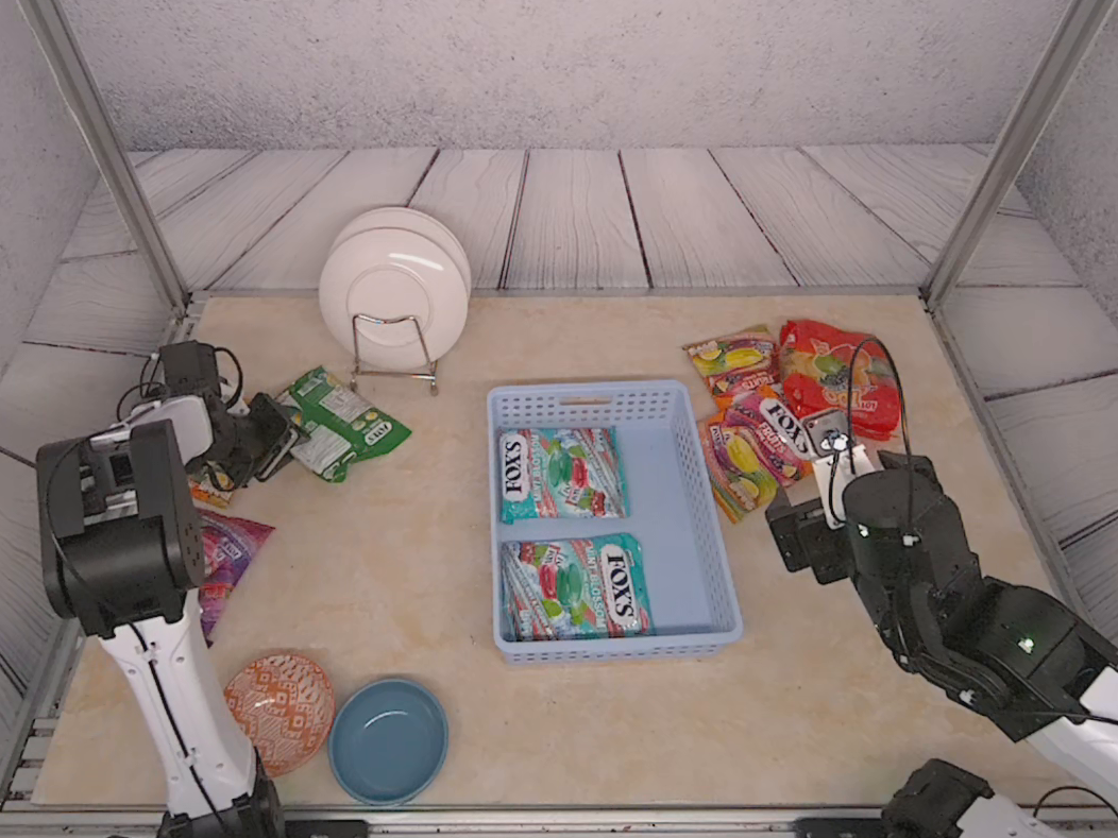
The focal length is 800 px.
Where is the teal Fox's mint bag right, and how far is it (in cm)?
(562, 471), 100.2 cm
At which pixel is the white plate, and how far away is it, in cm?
(393, 284), 103.2 cm
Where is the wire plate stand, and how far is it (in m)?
(433, 381), 1.103 m
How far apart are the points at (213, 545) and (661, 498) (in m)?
0.541
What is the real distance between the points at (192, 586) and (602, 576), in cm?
48.2
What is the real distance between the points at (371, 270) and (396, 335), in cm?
9.0
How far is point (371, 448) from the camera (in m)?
1.049
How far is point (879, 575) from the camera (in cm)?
54.5
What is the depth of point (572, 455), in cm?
101.7
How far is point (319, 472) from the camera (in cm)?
100.5
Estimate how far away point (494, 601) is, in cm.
83.2
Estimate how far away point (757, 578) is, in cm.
94.7
